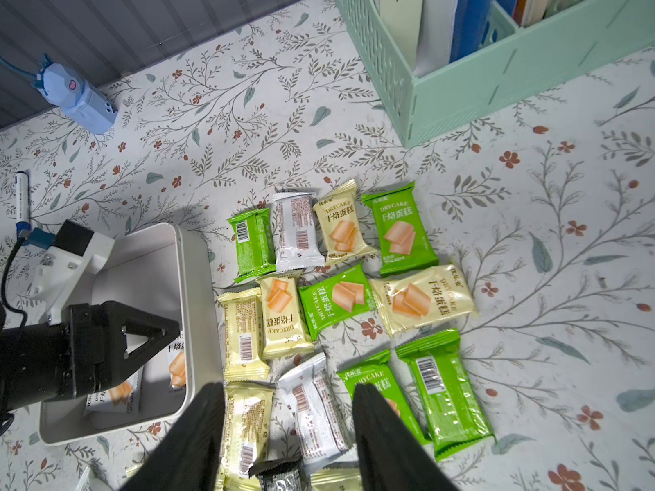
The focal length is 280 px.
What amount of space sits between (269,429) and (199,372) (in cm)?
8.8

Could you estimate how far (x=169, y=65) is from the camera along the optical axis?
1.470 ft

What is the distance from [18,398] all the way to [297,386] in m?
0.221

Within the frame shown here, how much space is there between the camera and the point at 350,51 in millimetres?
378

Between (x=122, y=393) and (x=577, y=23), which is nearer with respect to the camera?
(x=577, y=23)

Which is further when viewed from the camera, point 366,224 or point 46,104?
point 46,104

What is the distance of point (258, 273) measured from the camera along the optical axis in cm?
30.8

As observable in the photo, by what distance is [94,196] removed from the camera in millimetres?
400

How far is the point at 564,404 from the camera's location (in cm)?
24.6

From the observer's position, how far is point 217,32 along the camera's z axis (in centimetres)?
44.9

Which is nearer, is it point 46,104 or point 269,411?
point 269,411

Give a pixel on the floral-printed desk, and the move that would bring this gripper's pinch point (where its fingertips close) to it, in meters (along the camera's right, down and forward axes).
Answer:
[547,213], offset (0.214, -0.077, 0.190)

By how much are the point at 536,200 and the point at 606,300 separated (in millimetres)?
93

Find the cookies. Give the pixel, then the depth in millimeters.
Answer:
(335, 298), 285 millimeters

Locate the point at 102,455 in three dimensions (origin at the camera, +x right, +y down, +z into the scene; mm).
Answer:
(-261, 228, 290)

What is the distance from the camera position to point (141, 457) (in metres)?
0.283

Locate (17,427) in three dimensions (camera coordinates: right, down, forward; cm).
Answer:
(-41.1, 22.7, 31.6)

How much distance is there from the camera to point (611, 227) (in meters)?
0.274

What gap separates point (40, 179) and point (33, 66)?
20.5 cm
